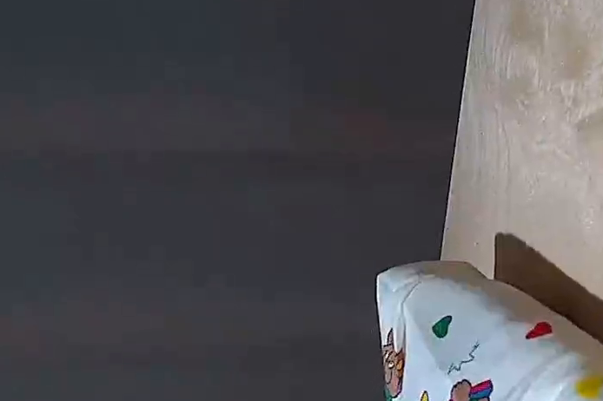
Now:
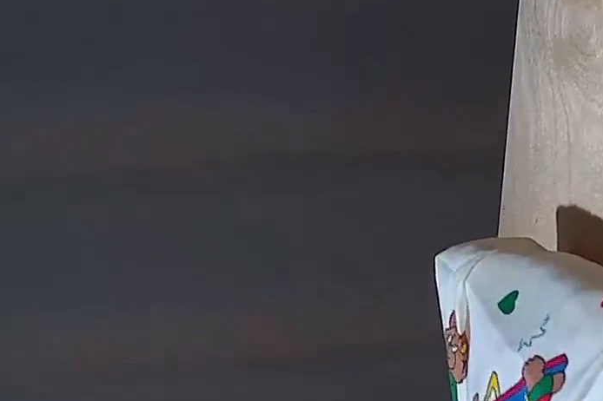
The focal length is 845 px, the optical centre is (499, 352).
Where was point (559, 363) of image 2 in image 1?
[484, 388]
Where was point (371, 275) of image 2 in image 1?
[320, 274]
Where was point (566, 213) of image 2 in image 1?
[503, 241]
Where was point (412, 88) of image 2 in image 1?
[370, 93]
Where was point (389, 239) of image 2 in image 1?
[340, 239]
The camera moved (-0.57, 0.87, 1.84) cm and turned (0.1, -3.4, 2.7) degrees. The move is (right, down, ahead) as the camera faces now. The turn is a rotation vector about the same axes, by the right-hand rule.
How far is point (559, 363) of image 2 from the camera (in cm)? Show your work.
Match in image 1: (484, 388)
Lens distortion: small
With the camera's turn undone = (484, 388) rotated by (-0.1, 3.4, -2.7) degrees = (536, 389)
Disparity in y = 389 − 363 = 26 px
Pixels from centre = 389 − 352 = 37 px
Depth = (focal length × move down − pixels from centre × move ahead) / disparity = (845 × 0.87 − 37 × 1.84) / 26 = (735.15 − 68.08) / 26 = 667.07 / 26 = 25.7 cm
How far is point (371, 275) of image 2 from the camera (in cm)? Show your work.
Match in image 1: (320, 274)
Lens distortion: small
With the camera's turn undone = (320, 274) rotated by (-0.1, 3.4, -2.7) degrees = (368, 284)
Disparity in y = 284 − 275 = 9 px, too small to triangulate
Estimated depth ≈ 101.2 cm
